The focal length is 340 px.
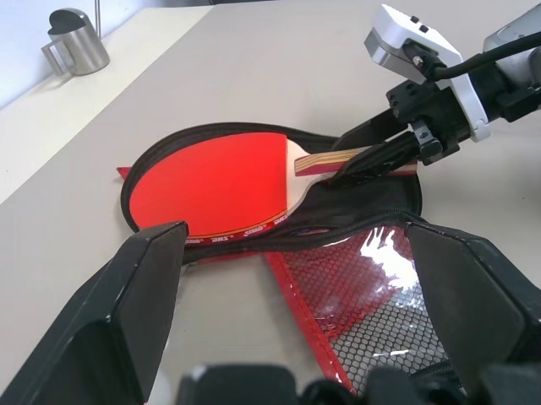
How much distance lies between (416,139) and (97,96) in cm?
51.0

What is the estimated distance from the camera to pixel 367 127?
27.7cm

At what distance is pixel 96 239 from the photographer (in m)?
0.31

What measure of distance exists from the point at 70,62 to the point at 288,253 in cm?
57.7

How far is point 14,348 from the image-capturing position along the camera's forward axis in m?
0.25

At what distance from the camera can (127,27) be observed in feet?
2.49

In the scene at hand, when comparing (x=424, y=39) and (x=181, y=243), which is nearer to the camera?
(x=181, y=243)

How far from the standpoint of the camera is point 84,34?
56.2 centimetres

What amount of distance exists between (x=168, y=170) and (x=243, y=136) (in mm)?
81

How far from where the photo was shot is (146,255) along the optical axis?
7.3cm

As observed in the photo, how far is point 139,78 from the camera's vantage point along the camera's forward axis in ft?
1.82

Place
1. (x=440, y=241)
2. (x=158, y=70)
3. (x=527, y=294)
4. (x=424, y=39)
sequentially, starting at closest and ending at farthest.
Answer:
1. (x=527, y=294)
2. (x=440, y=241)
3. (x=424, y=39)
4. (x=158, y=70)

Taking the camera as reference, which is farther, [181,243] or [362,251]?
[362,251]

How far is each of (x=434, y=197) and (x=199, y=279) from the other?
20.0 centimetres

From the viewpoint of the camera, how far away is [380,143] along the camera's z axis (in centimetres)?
27.9

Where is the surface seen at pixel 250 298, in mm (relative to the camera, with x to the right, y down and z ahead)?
(-13, 67, 240)

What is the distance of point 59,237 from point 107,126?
19.5 cm

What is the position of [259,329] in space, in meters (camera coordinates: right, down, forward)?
(-0.006, 0.084, 0.225)

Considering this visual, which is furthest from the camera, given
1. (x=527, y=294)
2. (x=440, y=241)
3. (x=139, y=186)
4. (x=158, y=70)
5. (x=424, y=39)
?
(x=158, y=70)

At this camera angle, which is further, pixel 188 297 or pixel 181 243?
pixel 188 297

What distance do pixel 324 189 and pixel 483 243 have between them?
0.682ft

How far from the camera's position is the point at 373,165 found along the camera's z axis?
25.3 cm

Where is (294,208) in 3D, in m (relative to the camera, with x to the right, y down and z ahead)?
(0.020, 0.003, 0.268)
